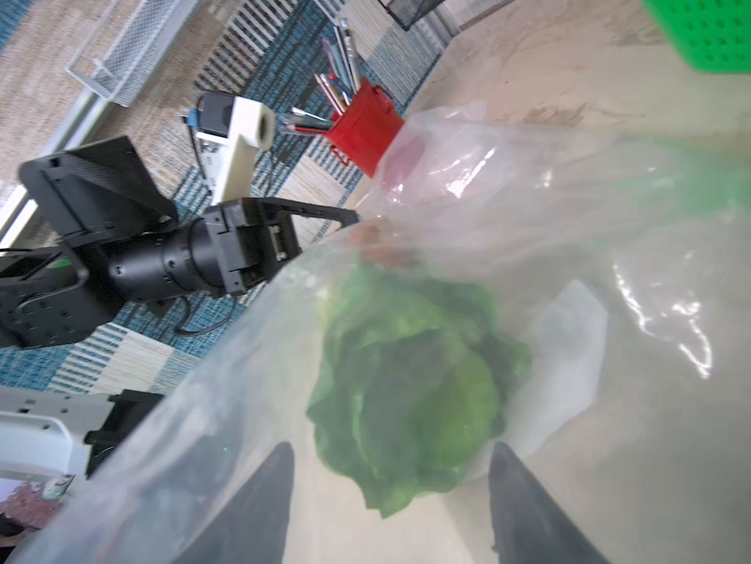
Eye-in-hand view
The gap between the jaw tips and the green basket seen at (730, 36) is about 9.4 inches.
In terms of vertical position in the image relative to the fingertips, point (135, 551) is further down.
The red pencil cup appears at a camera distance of 16.3 inches.
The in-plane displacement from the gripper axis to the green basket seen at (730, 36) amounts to 6.5 inches to the right and 4.7 inches up.
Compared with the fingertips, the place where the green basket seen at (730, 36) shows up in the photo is higher.
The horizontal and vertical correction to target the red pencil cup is 1.6 inches to the left and 2.6 inches up.
